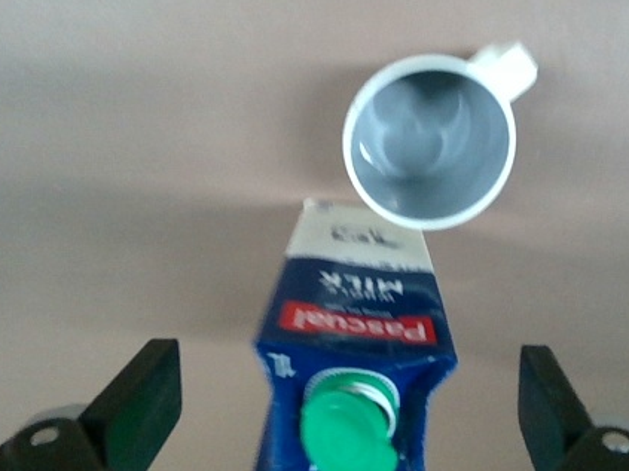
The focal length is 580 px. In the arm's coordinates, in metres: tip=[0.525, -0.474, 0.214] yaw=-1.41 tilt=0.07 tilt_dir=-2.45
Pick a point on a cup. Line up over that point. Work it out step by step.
Cup: pixel (430, 122)
Going straight down, the gripper lands at: (357, 231)
Gap right in the picture ≈ 0.047 m
Gap up in the picture ≈ 0.052 m
Picture right, in the arm's axes = (cos(yaw), sin(yaw)) = (cos(-1.41), sin(-1.41)) = (0.160, -0.987)
Picture up, in the arm's axes = (-sin(yaw), cos(yaw)) = (0.987, 0.160)
Move = gap right × picture right + gap up × picture up = 0.047 × (0.160, -0.987) + 0.052 × (0.987, 0.160) = (0.059, -0.038) m
Target = tip + move = (0.525, -0.474) + (0.059, -0.038) = (0.584, -0.512) m
Length of the move = √(0.059² + (-0.038)²) = 0.070 m
Lined up already (within 0.02 m)? 0.070 ≥ 0.02, so no
